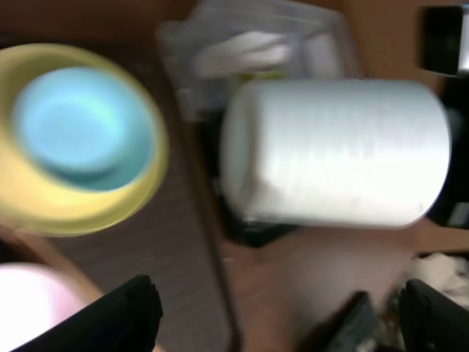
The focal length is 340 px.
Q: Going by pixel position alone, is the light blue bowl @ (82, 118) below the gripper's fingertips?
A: No.
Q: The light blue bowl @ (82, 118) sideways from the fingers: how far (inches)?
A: 7.9 in left.
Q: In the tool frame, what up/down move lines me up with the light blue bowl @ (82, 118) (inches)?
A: 1.2 in down.
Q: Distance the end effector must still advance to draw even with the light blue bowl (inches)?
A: 10.4 in.
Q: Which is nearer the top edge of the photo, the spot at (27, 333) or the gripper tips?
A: The gripper tips.
